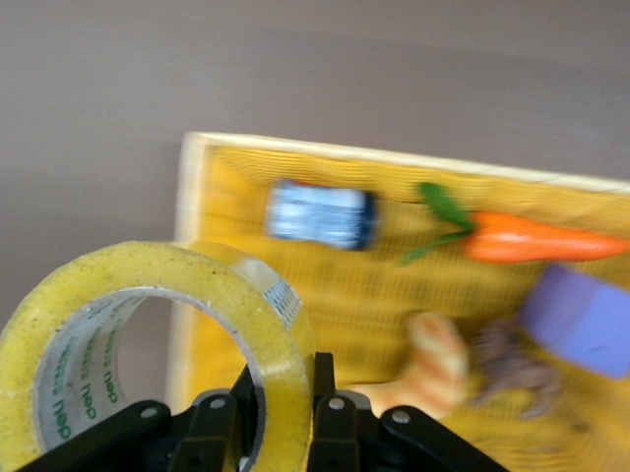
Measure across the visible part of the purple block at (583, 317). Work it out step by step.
True size ~ 6.5 cm
Edges: (567, 361), (599, 279)
Size in the image = sqrt((599 - 567)**2 + (361 - 279)**2) = 88 px
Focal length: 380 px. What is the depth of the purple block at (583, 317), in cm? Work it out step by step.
Depth = focal length * true size / size in the image = 380 * 6.5 / 88 = 28.1 cm
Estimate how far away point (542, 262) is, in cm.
33.0
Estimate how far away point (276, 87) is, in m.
0.310
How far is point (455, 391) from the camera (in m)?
0.321
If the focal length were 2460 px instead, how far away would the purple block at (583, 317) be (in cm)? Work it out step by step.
Depth = focal length * true size / size in the image = 2460 * 6.5 / 88 = 181.7 cm
